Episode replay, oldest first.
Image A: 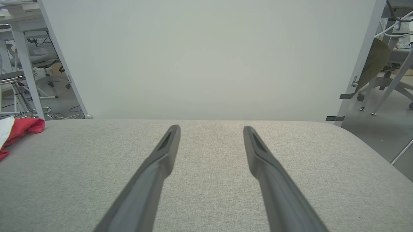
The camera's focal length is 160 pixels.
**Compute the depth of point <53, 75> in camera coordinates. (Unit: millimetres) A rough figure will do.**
1994 mm

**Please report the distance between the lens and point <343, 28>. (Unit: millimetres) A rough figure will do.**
461 mm

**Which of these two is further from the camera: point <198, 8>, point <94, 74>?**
point <94, 74>

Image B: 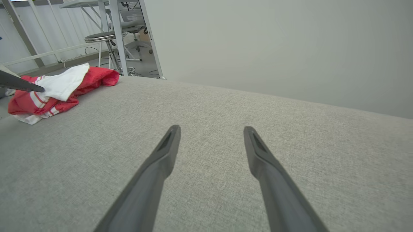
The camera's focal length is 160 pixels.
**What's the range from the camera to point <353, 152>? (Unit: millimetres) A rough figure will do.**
170 mm

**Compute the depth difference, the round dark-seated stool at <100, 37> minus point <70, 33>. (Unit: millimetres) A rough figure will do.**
-1206 mm

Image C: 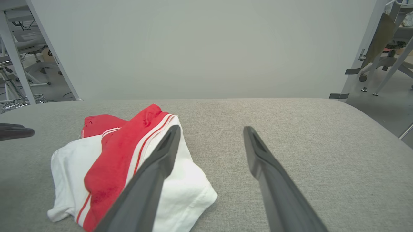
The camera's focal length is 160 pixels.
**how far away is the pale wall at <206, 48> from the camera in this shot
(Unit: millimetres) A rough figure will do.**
553 mm

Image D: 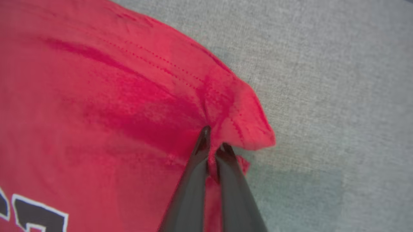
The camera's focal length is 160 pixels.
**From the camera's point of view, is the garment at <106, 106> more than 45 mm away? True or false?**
true

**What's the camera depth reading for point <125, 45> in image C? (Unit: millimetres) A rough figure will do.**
597 mm

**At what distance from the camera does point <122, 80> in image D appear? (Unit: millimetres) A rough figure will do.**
84 mm

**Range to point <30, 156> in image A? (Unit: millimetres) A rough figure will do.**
346 mm

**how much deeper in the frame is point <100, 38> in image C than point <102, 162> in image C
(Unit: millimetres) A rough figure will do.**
424 mm

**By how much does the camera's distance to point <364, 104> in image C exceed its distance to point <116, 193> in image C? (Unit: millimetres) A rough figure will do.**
1049 mm

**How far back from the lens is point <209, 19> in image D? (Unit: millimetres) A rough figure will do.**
78 mm

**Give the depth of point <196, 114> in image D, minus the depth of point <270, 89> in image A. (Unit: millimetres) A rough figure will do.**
-508 mm

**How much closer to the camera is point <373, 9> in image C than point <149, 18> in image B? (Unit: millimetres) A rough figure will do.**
259 mm

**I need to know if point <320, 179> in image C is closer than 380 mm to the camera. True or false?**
true

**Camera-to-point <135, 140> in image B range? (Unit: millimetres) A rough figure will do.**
216 mm

